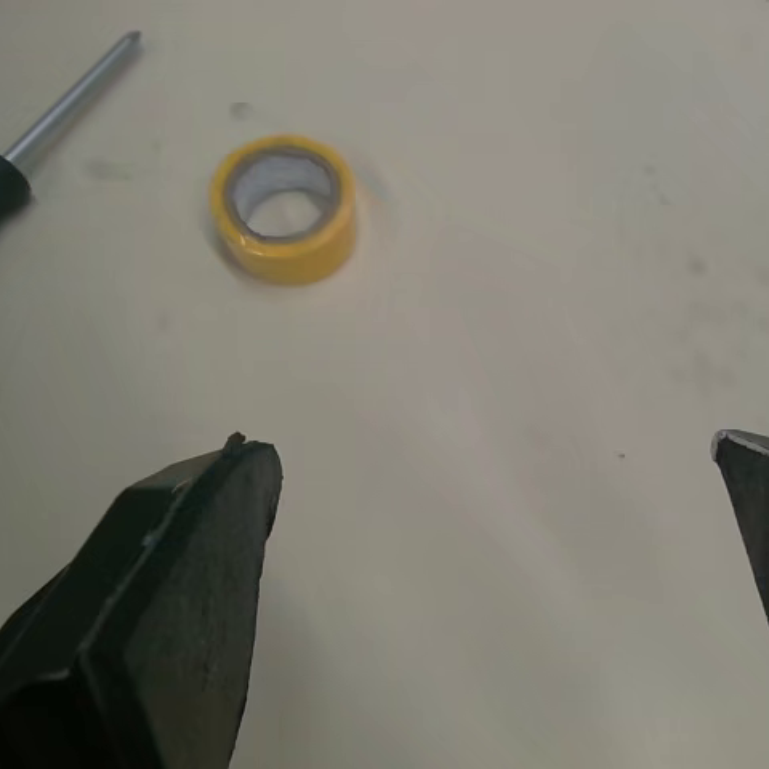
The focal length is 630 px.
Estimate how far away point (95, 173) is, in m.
0.199
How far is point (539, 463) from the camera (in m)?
0.166
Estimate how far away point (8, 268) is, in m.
0.186
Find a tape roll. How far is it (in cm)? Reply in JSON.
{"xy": [277, 164], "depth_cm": 19.3}
